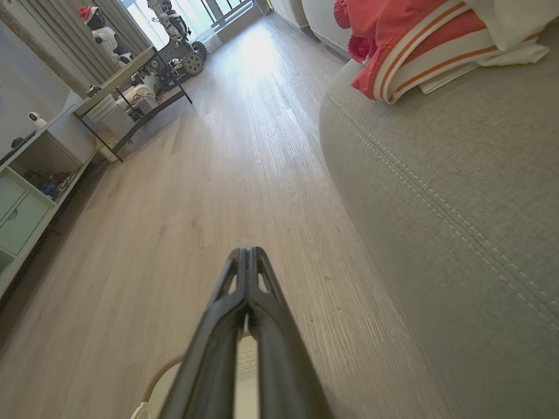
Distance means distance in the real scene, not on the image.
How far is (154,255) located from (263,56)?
5.533 feet

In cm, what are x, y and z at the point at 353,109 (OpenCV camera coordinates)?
(8.3, -11.4, 34.1)

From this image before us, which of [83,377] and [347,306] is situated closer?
[347,306]

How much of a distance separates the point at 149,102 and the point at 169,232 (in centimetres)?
206.9

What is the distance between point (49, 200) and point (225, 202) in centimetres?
127.6

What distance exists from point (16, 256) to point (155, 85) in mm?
2469

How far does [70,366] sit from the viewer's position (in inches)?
33.12

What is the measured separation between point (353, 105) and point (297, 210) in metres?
0.486

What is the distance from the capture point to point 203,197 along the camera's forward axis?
3.720ft

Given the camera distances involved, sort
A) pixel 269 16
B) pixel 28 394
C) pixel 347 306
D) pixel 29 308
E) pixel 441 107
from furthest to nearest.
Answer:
pixel 269 16 > pixel 29 308 > pixel 28 394 > pixel 347 306 > pixel 441 107

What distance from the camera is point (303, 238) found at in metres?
0.735

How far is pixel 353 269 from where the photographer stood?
61.8 cm

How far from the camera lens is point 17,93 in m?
2.137

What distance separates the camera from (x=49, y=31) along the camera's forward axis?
2654mm

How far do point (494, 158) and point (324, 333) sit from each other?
1.469 feet

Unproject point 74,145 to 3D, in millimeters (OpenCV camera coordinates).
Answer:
(-1485, -468, 1922)

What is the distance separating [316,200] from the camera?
31.73 inches

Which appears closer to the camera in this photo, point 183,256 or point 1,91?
point 183,256

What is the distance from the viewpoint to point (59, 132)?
1.829 m

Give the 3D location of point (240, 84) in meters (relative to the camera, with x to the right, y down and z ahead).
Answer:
(-0.267, -0.844, 1.918)

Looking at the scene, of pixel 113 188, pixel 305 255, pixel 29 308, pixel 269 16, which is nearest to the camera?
pixel 305 255

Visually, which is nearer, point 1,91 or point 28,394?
point 28,394

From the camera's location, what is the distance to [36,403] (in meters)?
0.800
